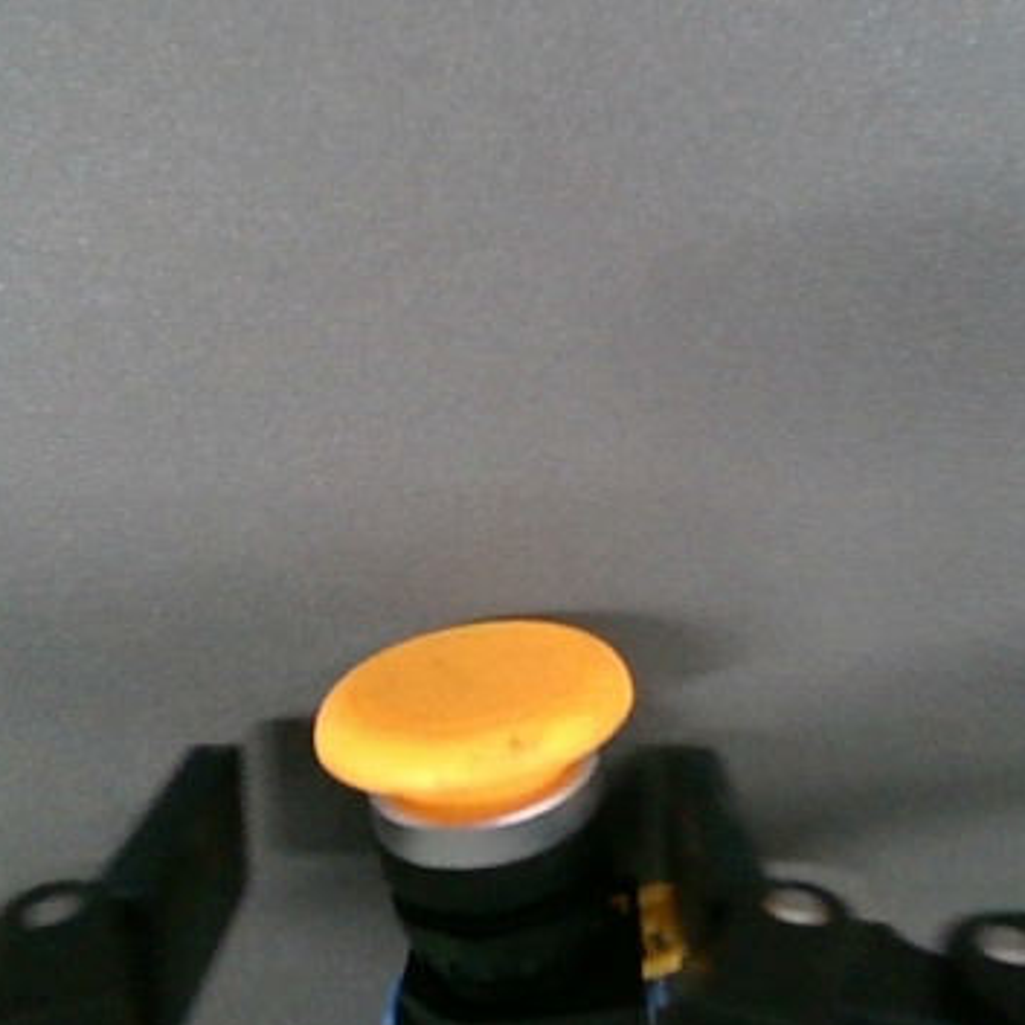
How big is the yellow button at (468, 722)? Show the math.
True size ≈ 3.7 cm
Edge pixels: (329, 769), (626, 670)
Size in pixels = √((626 - 329)² + (769 - 670)²) = 313 px
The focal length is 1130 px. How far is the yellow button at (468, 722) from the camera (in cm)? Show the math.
Depth = focal length · true size / size in pixels = 1130 · 3.7 / 313 = 13.4 cm
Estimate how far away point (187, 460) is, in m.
0.158
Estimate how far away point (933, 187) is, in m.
0.146
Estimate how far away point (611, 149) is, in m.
0.148
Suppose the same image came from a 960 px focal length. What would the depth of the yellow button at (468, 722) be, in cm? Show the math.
Depth = focal length · true size / size in pixels = 960 · 3.7 / 313 = 11.3 cm
